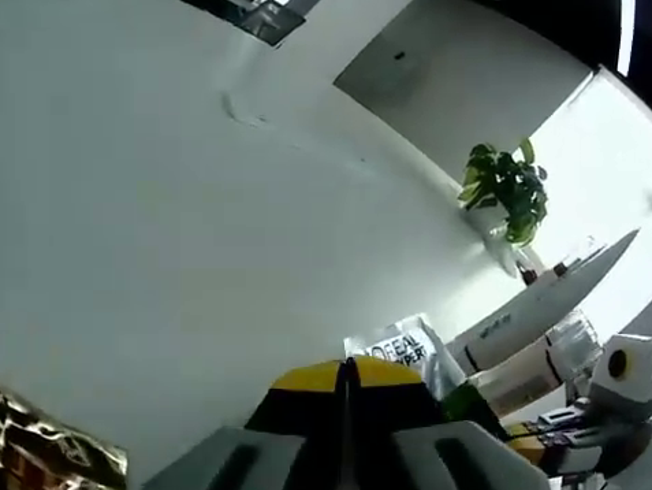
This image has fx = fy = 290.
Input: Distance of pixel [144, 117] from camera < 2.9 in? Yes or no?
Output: No
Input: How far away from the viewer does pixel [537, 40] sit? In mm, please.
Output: 1720
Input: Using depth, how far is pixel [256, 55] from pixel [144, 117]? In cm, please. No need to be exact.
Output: 43
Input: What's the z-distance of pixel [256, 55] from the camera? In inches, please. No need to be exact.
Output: 19
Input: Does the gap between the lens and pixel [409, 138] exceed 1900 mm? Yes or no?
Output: Yes
